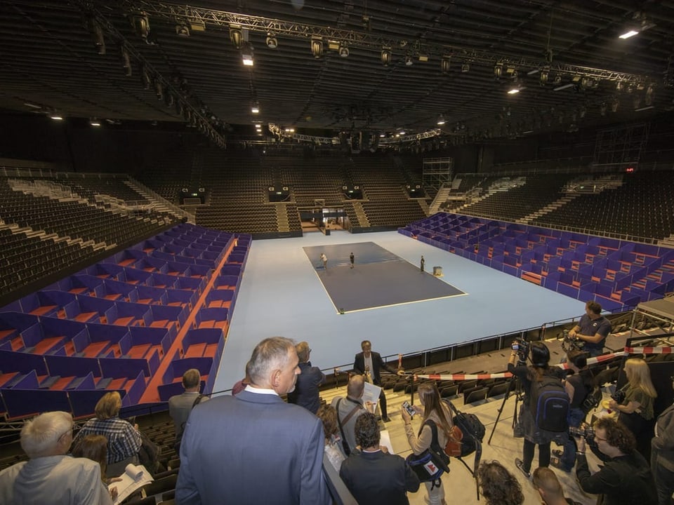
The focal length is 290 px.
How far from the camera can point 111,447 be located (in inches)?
109

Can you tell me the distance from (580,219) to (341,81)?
15135 mm

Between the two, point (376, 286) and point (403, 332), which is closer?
point (403, 332)

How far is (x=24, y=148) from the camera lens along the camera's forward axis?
54.2 ft

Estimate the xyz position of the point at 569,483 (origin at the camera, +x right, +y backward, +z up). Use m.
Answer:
(2.35, -2.97, -2.34)

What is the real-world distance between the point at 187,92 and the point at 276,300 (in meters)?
8.40

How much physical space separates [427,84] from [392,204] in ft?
56.5

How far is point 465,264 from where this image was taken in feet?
49.5

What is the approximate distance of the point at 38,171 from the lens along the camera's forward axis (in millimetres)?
15773

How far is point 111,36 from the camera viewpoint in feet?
21.0

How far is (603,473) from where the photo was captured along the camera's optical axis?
1.98m

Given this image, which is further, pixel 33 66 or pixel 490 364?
pixel 33 66

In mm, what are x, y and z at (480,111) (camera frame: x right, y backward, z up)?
(6906, -14133, 6805)

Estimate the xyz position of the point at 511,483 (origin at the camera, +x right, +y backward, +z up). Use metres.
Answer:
(1.04, -1.76, -1.38)

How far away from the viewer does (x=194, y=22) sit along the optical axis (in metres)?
5.96

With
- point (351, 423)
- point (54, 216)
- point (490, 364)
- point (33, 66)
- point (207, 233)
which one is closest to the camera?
point (351, 423)

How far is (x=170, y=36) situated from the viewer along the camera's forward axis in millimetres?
7000

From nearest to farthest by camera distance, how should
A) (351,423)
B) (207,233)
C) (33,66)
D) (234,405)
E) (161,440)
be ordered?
(234,405) < (351,423) < (161,440) < (33,66) < (207,233)

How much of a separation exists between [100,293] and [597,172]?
88.0ft

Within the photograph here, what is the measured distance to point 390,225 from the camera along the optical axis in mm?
25672

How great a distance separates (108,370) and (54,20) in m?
7.18

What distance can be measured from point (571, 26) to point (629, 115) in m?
13.7
